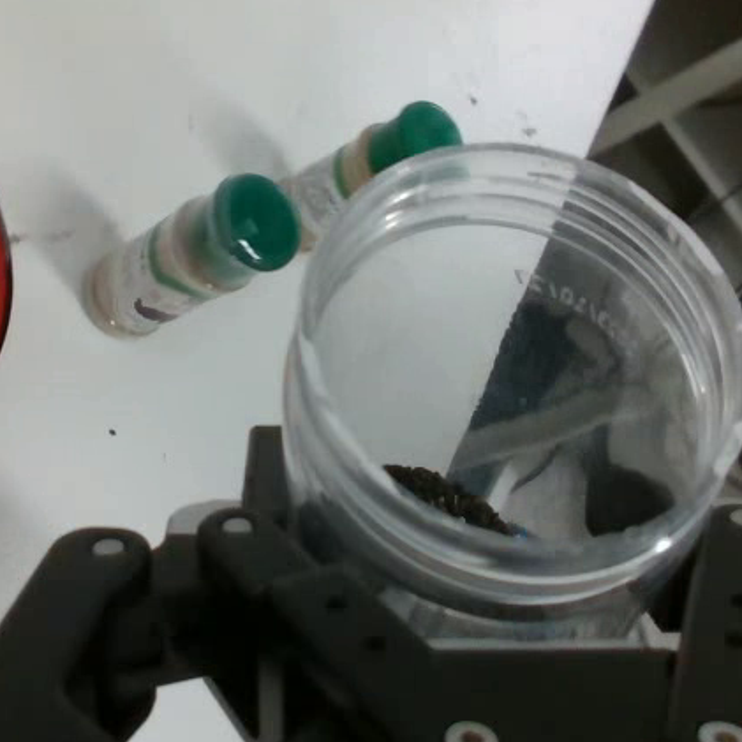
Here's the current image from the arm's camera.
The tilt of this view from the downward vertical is 42 deg.
